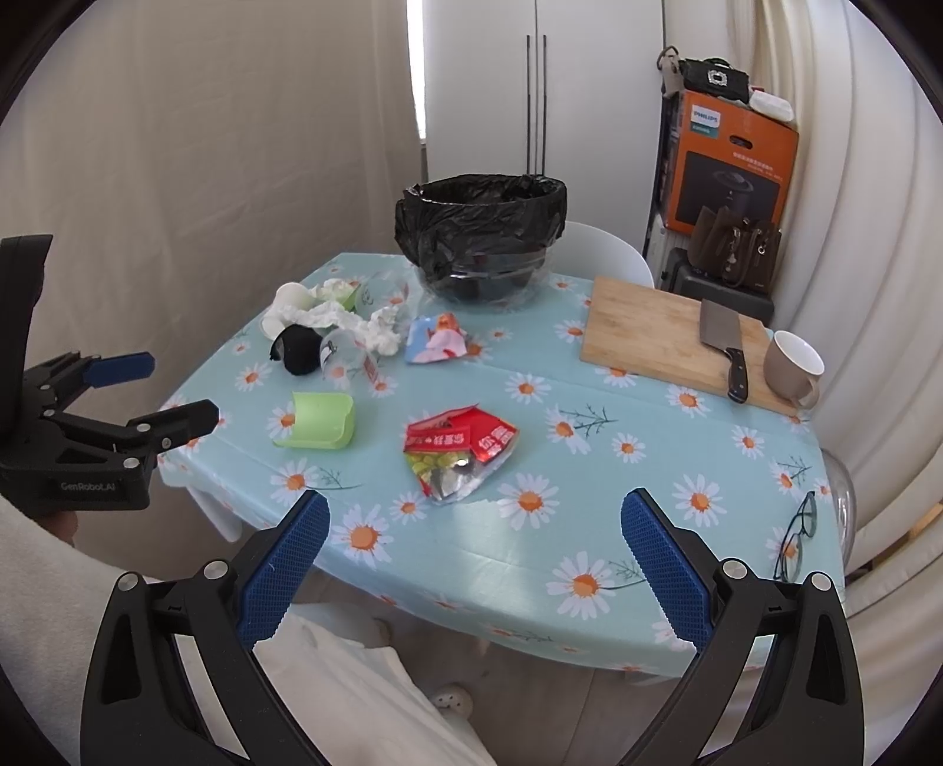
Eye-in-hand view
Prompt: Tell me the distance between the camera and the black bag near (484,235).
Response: roughly 445 mm

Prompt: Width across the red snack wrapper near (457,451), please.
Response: roughly 109 mm

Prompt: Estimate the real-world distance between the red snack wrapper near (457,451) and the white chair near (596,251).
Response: roughly 554 mm

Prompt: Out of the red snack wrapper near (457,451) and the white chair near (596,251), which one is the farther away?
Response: the white chair

